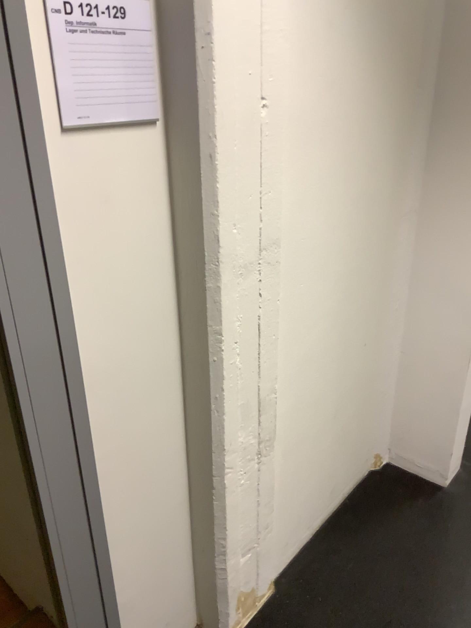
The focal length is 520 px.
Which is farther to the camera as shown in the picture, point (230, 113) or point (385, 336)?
point (385, 336)

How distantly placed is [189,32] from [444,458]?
1845 mm

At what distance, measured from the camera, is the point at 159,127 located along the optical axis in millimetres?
1042

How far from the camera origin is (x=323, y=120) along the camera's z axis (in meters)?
1.29

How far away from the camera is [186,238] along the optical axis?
1127 mm

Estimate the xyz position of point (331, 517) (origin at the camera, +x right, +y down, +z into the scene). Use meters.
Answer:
(0.37, 0.81, 1.99)

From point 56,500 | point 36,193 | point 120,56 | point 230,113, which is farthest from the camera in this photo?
point 56,500

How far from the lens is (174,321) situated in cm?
122

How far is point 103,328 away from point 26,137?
40cm

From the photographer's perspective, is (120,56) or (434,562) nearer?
(120,56)

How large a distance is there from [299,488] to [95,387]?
0.94 meters

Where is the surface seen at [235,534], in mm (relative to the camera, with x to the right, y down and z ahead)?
(3, 652, 1480)

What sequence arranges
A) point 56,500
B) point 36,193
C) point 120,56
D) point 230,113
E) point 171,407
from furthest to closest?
point 171,407 → point 56,500 → point 230,113 → point 120,56 → point 36,193

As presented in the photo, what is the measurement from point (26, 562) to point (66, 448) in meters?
0.89

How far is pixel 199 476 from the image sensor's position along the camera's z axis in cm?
137

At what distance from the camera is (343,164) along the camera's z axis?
142 cm

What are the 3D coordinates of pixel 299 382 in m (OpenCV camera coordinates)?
(0.19, 0.22, 1.52)

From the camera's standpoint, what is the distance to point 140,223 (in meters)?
1.06

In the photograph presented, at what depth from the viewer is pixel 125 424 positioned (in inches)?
46.7

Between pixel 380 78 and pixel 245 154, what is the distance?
0.63 metres

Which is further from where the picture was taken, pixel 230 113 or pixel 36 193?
pixel 230 113

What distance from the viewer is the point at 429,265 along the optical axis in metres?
1.87

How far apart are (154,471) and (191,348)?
34 centimetres
